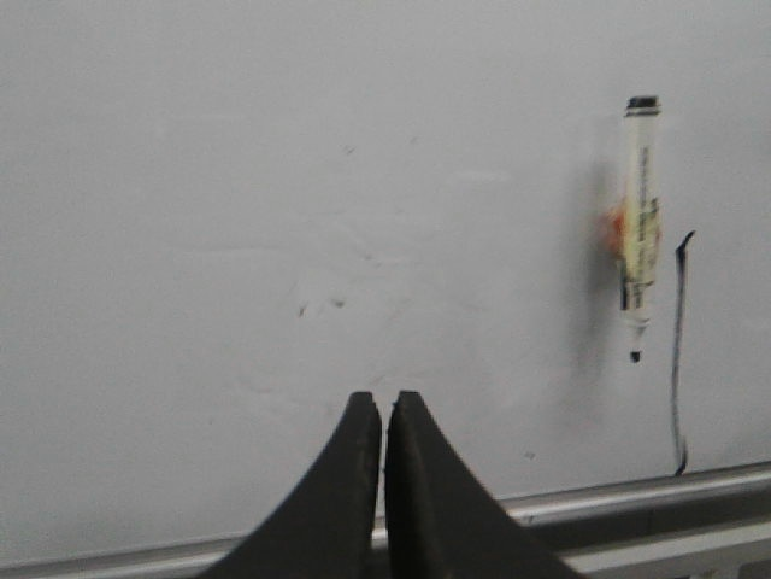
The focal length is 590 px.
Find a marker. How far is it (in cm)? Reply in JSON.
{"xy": [641, 232], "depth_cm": 29.0}
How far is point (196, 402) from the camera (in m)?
0.274
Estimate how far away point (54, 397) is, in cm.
25.9
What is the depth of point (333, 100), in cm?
26.3
